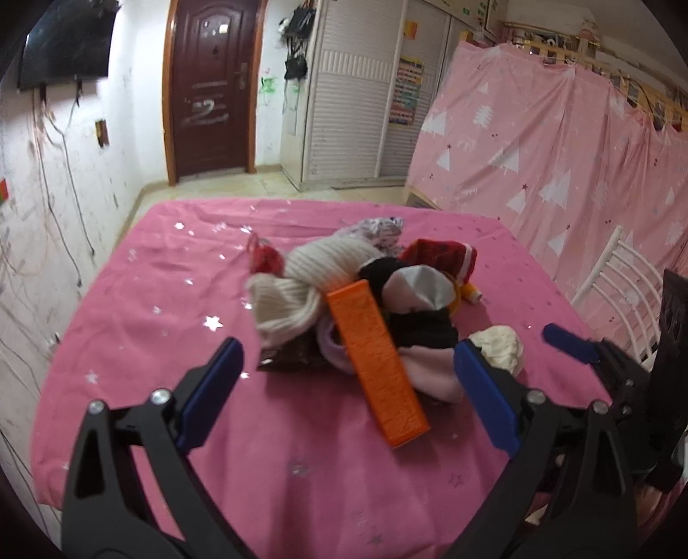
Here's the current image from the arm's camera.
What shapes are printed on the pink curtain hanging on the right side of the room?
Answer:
It is printed with white tree shapes.
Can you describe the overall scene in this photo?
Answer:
A pile of socks and other small items sits in the middle of a table covered with a pink cloth, with dark gripper fingers reaching in from the bottom. Behind the table is a room with a closed door, pale cabinets and a hanging pink curtain.
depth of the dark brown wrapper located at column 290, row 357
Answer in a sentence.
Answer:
The depth is 15.6 centimeters.
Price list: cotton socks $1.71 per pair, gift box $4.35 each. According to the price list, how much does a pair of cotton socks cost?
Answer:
$1.71 per pair
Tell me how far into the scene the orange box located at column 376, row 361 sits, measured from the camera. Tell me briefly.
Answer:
12.9 centimeters from the camera.
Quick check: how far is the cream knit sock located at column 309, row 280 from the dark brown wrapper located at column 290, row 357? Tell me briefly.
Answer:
About 5.0 centimeters, straight-line.
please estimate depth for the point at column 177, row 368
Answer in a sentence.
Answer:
I'd estimate 14.7 centimeters.
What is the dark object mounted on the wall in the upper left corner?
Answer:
A flat-screen TV
